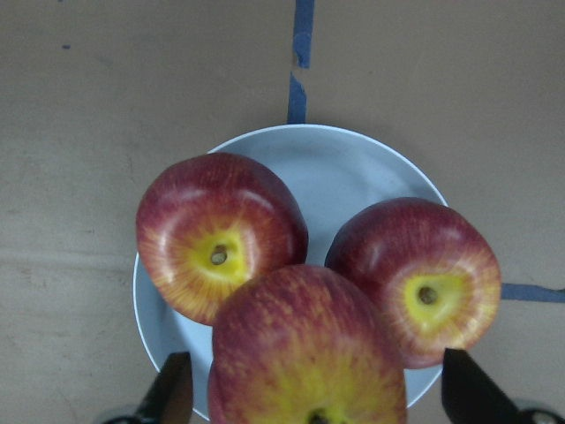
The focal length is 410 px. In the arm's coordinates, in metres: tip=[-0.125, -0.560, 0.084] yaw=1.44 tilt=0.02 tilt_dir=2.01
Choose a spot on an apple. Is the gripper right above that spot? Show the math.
Apple: at (308, 353)
Spot straight below the gripper: (302, 296)
Gap right in the picture: about -0.005 m
Gap up in the picture: about 0.022 m, ignoring height (the point only appears below the landing spot because of the viewpoint)
Picture right, in the arm's axes = (cos(yaw), sin(yaw)) = (cos(1.44), sin(1.44)) = (0.130, 0.991)
Picture up, in the arm's axes = (-sin(yaw), cos(yaw)) = (-0.991, 0.130)
Move = gap right * picture right + gap up * picture up = -0.005 * (0.130, 0.991) + 0.022 * (-0.991, 0.130) = (-0.022, -0.002) m
Goal = tip + move = (-0.125, -0.560) + (-0.022, -0.002) = (-0.147, -0.562) m
Length of the move = sqrt((-0.022)^2 + (-0.002)^2) = 0.022 m
Lined up (within 0.02 m)? 0.022 >= 0.02, so no
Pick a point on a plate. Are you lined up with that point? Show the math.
Plate: at (353, 168)
Spot straight below the gripper: (302, 296)
Gap right in the picture: about 0.028 m
Gap up in the picture: about 0.075 m
Picture right, in the arm's axes = (cos(yaw), sin(yaw)) = (cos(1.44), sin(1.44)) = (0.130, 0.991)
Picture up, in the arm's axes = (-sin(yaw), cos(yaw)) = (-0.991, 0.130)
Move = gap right * picture right + gap up * picture up = 0.028 * (0.130, 0.991) + 0.075 * (-0.991, 0.130) = (-0.071, 0.037) m
Goal = tip + move = (-0.125, -0.560) + (-0.071, 0.037) = (-0.196, -0.523) m
Length of the move = sqrt((-0.071)^2 + 0.037^2) = 0.080 m
Lined up (within 0.02 m)? 0.080 >= 0.02, so no
